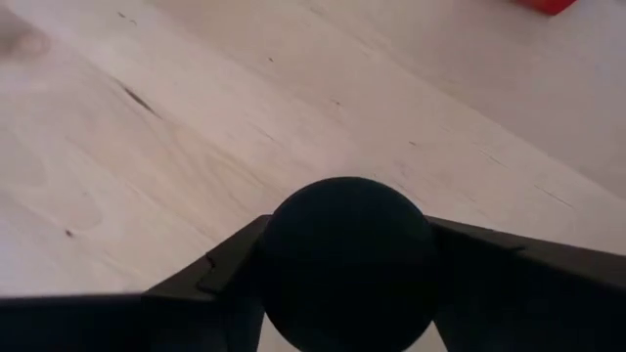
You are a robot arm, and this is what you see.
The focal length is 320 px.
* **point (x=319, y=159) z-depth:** 179mm
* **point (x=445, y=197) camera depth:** 175mm
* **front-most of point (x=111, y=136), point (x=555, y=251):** Point (x=555, y=251)
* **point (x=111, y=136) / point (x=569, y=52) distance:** 267mm
